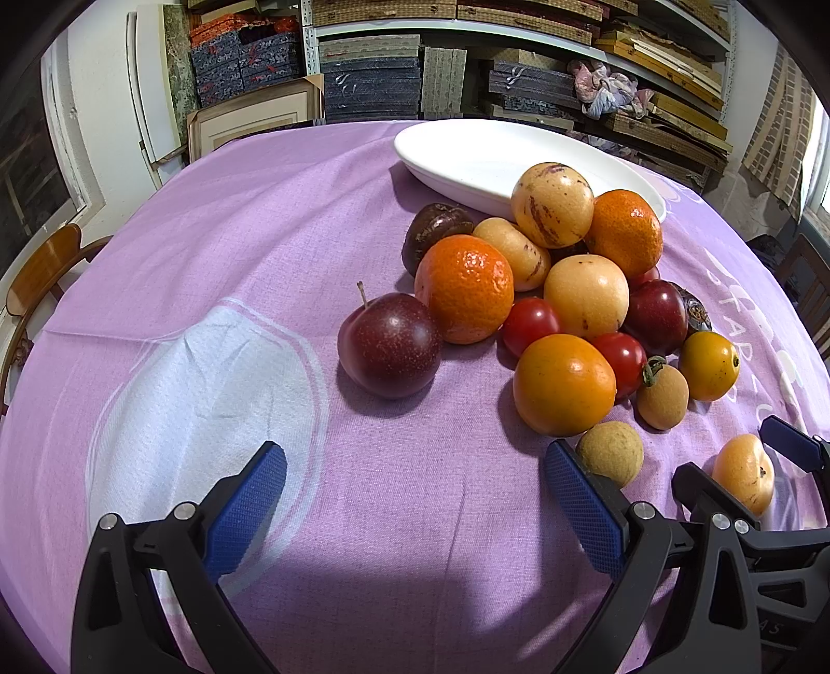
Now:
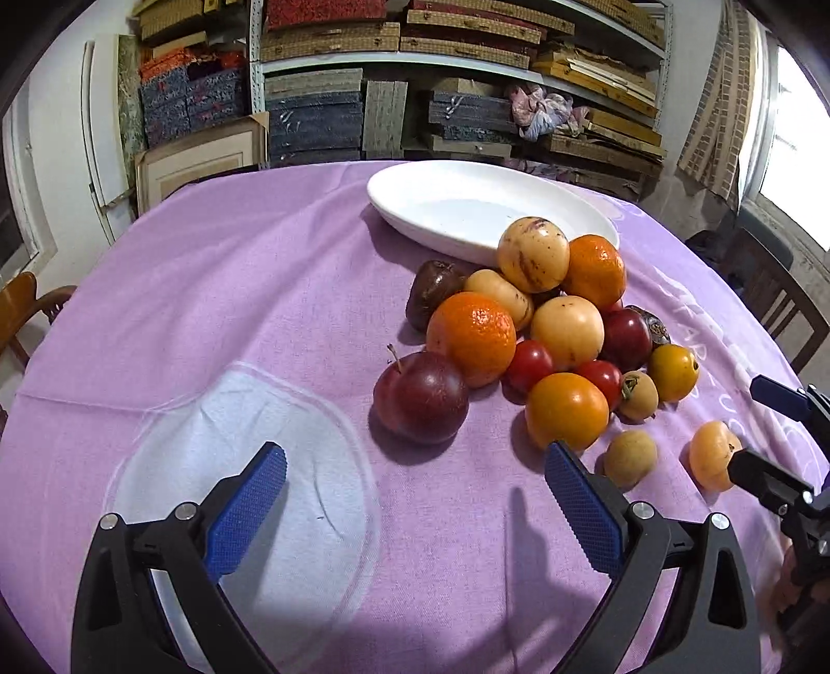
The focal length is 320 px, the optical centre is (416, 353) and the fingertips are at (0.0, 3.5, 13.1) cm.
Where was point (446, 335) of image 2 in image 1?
[428, 278]
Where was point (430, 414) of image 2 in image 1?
[381, 359]
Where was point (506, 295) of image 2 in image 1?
[513, 244]
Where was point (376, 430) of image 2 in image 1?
[340, 373]
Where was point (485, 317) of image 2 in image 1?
[473, 260]
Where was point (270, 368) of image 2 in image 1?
[258, 307]
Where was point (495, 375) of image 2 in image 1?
[484, 331]
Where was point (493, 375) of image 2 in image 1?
[481, 330]
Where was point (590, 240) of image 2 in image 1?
[620, 194]
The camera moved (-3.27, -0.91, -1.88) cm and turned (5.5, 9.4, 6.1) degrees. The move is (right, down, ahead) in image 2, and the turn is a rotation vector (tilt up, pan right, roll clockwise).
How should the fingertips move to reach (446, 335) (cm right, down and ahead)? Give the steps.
Match in image 1: (428, 278)
Lens distortion: small
Without the rotation = (428, 278) rotated by (-5.5, -9.4, -6.1) degrees = (369, 311)
Shift in x = 369 - 446 = -77 px
Pixels from centre = 369 - 416 = -47 px
Depth = (focal length * move right - pixels from centre * move ahead) / shift = (320 * (-3.27) - (-47) * (-1.88)) / (-77) = (-1046.4 - 88.36) / (-77) = -1134.76 / (-77) = 14.7 cm
Right of the camera = (x - centre x) * depth / focal length = (446 - 416) * 14.7 / 320 = 1.4 cm
Down from the camera = (y - centre y) * depth / focal length = (335 - 353) * 14.7 / 320 = -0.8 cm
From the fingertips = (right, down, depth) - fingertips = (1.4, -0.8, 14.7) - (0.0, 3.5, 13.1) = (1.4, -4.3, 1.6) cm
Would closing now pinch that exact spot? no
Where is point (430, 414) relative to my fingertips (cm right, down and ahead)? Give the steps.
Match in image 1: (381, 359)
Lens distortion: small
Without the rotation = (381, 359) rotated by (-5.5, -9.4, -6.1) degrees = (329, 397)
Shift in x = 329 - 430 = -101 px
Pixels from centre = 329 - 416 = -87 px
Depth = (focal length * move right - pixels from centre * move ahead) / shift = (320 * (-3.27) - (-87) * (-1.88)) / (-101) = (-1046.4 - 163.56) / (-101) = -1209.96 / (-101) = 12.0 cm
Right of the camera = (x - centre x) * depth / focal length = (430 - 416) * 12.0 / 320 = 0.5 cm
Down from the camera = (y - centre y) * depth / focal length = (414 - 353) * 12.0 / 320 = 2.3 cm
From the fingertips = (right, down, depth) - fingertips = (0.5, 2.3, 12.0) - (0.0, 3.5, 13.1) = (0.5, -1.2, -1.1) cm
Would closing now pinch that exact spot? maybe
